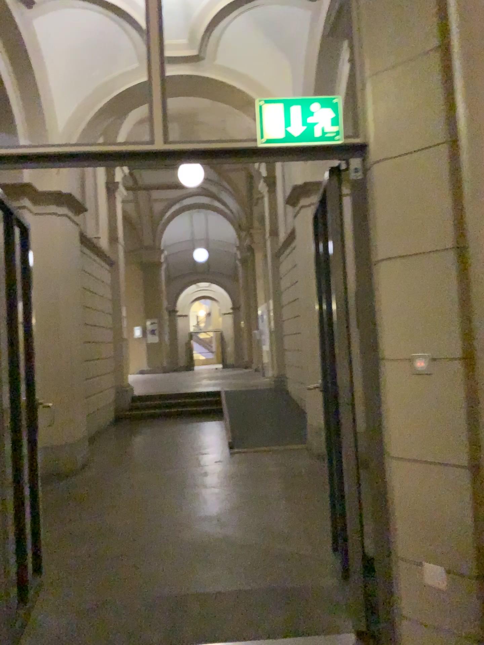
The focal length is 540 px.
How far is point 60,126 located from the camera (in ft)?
7.62

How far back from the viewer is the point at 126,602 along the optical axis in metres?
2.78

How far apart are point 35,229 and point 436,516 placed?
2.99 metres

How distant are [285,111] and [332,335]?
1.12 metres

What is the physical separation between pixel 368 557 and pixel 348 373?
841 mm

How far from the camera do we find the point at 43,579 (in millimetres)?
3027

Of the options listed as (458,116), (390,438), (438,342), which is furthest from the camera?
(390,438)

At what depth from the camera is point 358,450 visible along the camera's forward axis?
95.1 inches

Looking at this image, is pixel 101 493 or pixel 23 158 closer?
pixel 23 158

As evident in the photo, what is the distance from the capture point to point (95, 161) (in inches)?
90.6

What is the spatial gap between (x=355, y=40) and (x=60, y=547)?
340cm

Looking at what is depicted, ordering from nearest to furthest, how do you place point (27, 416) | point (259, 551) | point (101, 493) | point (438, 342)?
point (438, 342), point (27, 416), point (259, 551), point (101, 493)

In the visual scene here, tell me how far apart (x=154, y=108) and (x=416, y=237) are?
4.03 ft

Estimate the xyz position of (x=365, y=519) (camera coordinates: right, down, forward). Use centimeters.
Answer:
(54, 88, 233)

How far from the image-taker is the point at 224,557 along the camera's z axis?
3.28 m

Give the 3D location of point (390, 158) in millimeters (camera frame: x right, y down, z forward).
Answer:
(605, -633, 2174)

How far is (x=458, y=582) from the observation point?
77.0 inches

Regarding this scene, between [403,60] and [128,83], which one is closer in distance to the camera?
[403,60]

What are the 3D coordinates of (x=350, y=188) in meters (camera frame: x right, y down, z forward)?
(0.50, -0.57, 2.44)

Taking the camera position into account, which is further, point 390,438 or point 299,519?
point 299,519

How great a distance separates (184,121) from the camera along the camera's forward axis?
234 cm

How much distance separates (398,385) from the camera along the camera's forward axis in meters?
2.16

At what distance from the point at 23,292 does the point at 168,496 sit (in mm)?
2390
